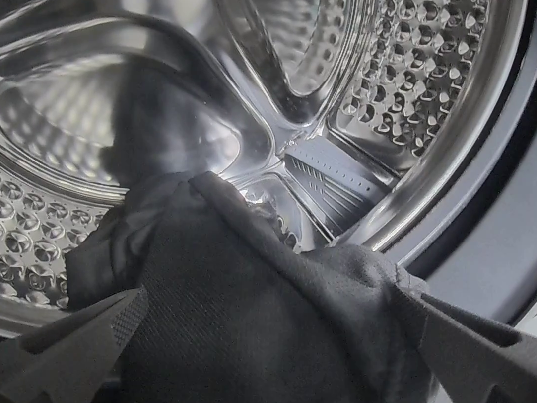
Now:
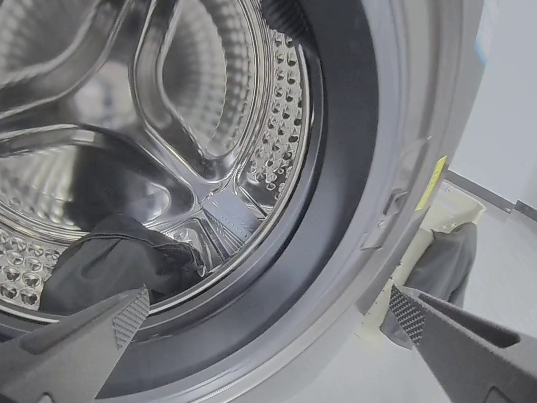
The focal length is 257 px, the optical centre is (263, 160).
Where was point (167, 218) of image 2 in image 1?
[236, 172]
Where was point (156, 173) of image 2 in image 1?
[224, 109]
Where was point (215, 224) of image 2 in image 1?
[309, 183]
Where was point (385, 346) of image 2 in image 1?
hidden
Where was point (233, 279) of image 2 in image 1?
[396, 248]
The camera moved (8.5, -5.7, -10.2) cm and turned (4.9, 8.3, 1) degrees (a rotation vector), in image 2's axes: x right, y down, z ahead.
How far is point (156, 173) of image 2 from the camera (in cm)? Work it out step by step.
In image 1: (224, 109)
Lens distortion: too large to triangulate
Depth ~ 40.7 cm
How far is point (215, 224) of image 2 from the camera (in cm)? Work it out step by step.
In image 1: (309, 183)
Lens distortion: small
With the camera's turn undone = (309, 183) rotated by (-4.9, -8.3, -1) degrees = (272, 204)
Parallax in x = 272 - 215 = 57 px
Pixels from centre = 272 - 263 = 9 px
Depth = (focal length * move right - pixels from centre * move ahead) / parallax = (257 * 8.5 - 9 * (-10.2)) / 57 = (2184.5 - (-91.8)) / 57 = 2276.3 / 57 = 39.9 cm
